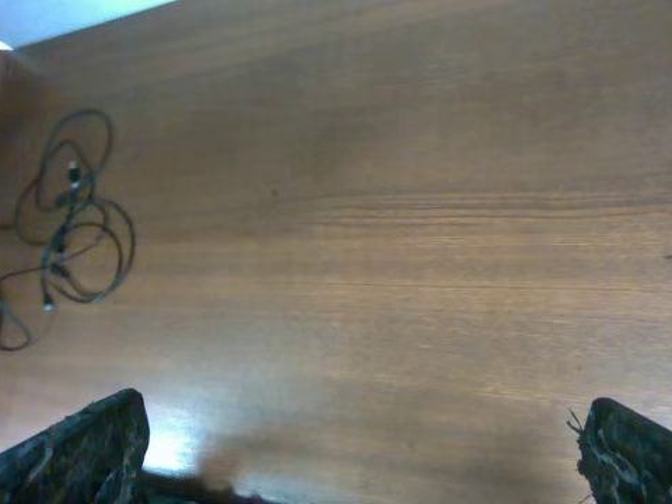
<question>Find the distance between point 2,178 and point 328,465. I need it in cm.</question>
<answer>81.7 centimetres.</answer>
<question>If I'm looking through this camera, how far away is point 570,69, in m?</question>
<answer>0.476 metres.</answer>
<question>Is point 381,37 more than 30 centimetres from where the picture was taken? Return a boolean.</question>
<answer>True</answer>
